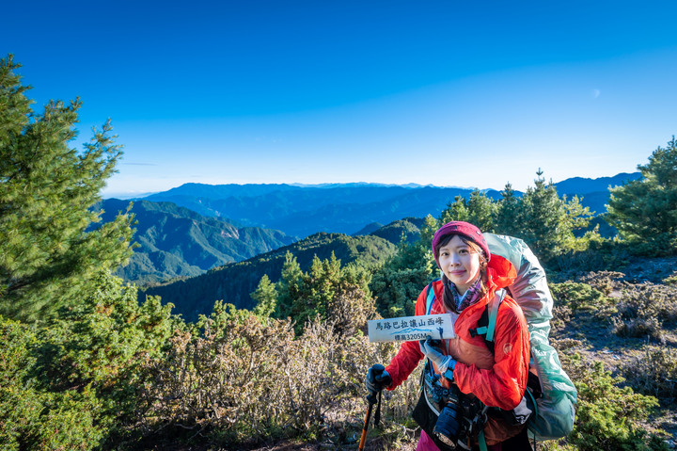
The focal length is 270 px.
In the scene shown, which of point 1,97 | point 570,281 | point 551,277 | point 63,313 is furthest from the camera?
point 551,277

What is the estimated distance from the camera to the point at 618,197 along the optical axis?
1520 centimetres

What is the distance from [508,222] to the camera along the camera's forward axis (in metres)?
18.0

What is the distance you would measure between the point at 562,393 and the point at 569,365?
2794 millimetres

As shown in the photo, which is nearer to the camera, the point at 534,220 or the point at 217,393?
the point at 217,393

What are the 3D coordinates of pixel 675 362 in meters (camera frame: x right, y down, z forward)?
(4.72, 1.92, 3.81)

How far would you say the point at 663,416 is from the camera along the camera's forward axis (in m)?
3.33

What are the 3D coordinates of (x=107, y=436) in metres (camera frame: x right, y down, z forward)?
(-3.09, 2.82, 3.64)

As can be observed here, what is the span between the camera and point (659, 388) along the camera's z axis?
12.6ft

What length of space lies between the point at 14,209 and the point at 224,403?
6.33 metres

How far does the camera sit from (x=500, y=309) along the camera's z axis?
1595mm

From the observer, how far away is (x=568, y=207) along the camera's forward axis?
22391mm

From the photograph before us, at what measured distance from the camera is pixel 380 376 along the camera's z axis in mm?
2041

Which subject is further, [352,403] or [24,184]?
[24,184]

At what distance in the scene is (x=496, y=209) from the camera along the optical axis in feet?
75.7

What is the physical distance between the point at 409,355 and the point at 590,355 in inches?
225

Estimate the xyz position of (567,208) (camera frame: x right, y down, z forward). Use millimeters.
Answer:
(18915, -1398, 22500)

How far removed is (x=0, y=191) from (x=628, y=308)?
14.2 m

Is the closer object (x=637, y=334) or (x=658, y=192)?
(x=637, y=334)

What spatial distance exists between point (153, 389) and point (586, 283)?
1225 centimetres

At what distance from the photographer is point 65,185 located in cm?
659

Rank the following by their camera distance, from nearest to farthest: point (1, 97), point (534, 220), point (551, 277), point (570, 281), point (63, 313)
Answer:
point (1, 97) → point (63, 313) → point (570, 281) → point (551, 277) → point (534, 220)

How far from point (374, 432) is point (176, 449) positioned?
9.49ft
